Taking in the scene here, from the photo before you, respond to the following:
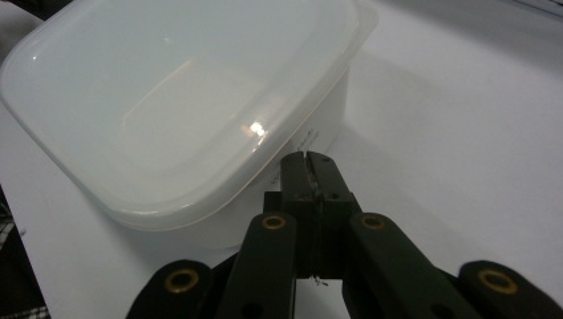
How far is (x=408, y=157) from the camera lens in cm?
14.4

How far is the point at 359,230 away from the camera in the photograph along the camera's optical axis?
2.73 inches

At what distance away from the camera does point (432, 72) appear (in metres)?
0.165

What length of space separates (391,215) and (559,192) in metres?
0.073

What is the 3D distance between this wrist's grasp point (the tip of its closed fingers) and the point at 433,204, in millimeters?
66

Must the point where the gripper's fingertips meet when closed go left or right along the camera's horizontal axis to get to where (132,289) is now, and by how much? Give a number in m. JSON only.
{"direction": "left", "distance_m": 0.079}

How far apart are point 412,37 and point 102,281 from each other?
0.220 metres

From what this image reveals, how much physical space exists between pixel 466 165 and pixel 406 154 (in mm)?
27

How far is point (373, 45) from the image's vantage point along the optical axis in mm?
181

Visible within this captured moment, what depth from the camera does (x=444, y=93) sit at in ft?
0.517

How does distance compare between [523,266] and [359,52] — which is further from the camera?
[359,52]

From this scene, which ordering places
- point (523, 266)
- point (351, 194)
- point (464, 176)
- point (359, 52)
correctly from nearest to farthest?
point (351, 194) < point (523, 266) < point (464, 176) < point (359, 52)

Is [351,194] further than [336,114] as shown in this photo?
No

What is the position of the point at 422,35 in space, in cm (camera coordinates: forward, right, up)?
(17.9, 8.9, 7.7)

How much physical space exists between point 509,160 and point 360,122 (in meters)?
0.071

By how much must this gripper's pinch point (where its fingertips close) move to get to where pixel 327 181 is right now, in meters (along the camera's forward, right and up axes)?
(-0.024, 0.005, 0.000)

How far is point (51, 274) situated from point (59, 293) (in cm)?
1.2

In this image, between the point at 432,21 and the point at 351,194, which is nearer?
the point at 351,194

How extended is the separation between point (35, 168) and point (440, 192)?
23.0cm

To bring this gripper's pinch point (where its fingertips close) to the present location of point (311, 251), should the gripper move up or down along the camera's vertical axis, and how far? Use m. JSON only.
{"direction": "down", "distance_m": 0.018}

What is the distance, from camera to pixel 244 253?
0.203 ft

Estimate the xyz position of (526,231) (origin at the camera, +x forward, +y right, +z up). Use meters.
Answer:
(0.121, 0.103, -0.031)

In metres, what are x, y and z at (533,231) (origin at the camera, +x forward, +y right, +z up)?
(0.120, 0.106, -0.030)

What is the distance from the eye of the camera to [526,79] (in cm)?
15.4

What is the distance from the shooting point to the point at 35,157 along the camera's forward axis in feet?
0.590

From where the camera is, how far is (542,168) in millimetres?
132

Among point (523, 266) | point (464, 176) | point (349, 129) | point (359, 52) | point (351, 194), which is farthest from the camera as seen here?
point (359, 52)
